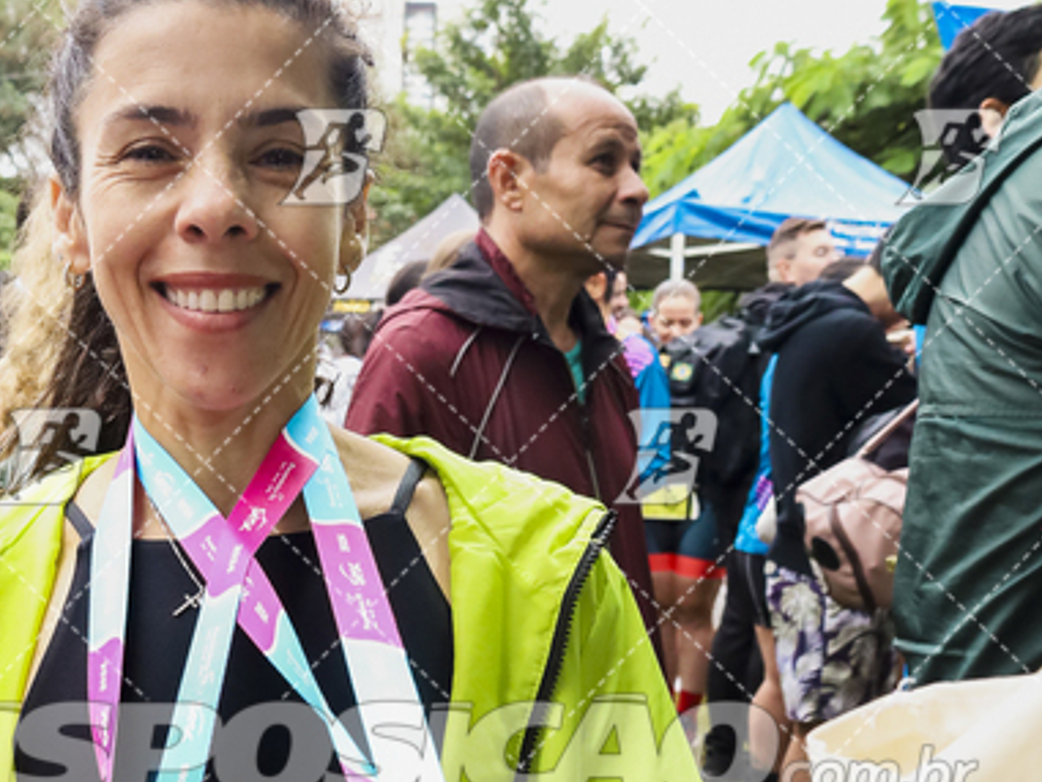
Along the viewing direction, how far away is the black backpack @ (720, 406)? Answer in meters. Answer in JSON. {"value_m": 3.69}
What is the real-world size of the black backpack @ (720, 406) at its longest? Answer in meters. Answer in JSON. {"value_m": 0.44}
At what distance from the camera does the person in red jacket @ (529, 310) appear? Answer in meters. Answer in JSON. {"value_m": 1.97}
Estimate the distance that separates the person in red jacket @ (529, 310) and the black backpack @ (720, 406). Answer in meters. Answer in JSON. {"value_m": 1.84}
